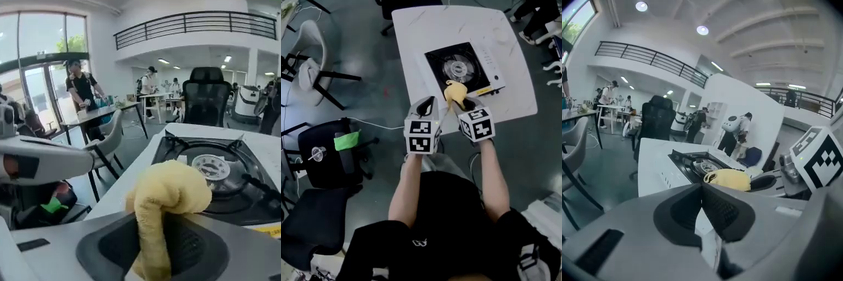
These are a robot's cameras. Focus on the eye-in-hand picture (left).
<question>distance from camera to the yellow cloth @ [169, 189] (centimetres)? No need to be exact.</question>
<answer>about 8 cm</answer>
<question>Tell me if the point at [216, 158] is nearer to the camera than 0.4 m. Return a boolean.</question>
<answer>true</answer>
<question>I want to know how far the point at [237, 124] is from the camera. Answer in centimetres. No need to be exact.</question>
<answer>about 238 cm</answer>
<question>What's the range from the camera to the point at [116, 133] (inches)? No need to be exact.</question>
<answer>about 37 in</answer>
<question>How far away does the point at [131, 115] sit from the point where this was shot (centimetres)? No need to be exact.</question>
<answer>about 415 cm</answer>
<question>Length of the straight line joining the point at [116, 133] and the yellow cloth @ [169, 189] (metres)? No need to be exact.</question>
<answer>about 0.89 m</answer>
